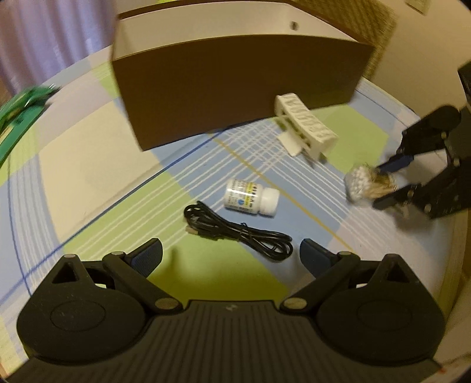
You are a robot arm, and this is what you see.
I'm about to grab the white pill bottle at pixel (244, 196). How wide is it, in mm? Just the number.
26
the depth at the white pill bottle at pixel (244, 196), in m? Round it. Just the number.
0.19
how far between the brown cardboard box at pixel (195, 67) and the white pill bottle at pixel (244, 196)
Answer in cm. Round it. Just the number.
12
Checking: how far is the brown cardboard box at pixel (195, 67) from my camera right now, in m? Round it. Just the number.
0.17
